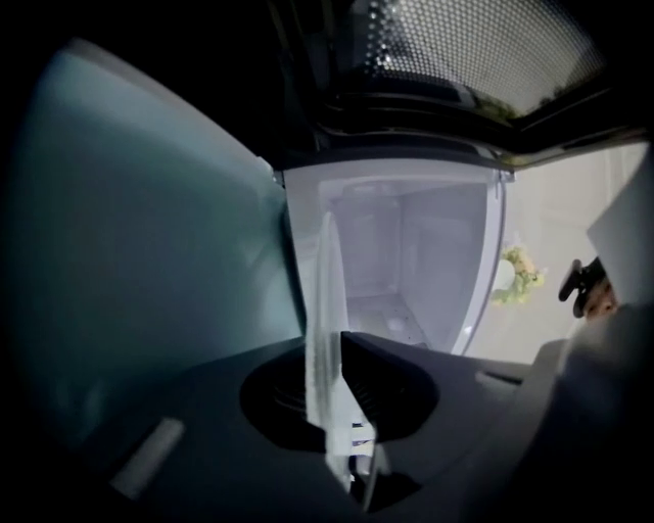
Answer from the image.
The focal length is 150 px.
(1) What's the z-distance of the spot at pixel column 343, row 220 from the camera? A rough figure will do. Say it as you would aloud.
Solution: thirty-seven centimetres
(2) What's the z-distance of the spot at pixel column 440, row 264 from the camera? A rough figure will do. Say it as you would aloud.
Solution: twenty-two centimetres
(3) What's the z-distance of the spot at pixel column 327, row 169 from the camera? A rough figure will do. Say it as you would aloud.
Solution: eleven centimetres
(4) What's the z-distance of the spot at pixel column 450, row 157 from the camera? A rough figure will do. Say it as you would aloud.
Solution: nine centimetres
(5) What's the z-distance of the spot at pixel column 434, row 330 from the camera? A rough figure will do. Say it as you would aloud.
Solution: twenty-three centimetres
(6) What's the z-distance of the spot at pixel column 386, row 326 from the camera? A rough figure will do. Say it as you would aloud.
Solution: thirty-two centimetres
